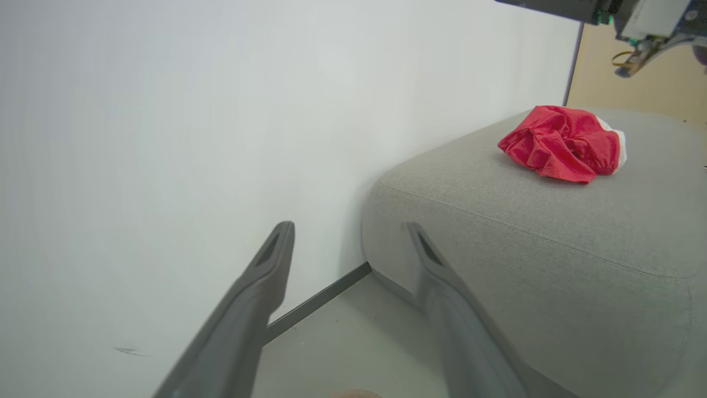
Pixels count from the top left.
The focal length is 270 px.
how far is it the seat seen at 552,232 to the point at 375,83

42.7 cm

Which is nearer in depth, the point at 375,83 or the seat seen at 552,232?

the seat seen at 552,232

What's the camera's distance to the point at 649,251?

30.2 cm

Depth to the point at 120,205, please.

36.2 cm

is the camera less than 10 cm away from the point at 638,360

no

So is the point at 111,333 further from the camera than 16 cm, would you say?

yes

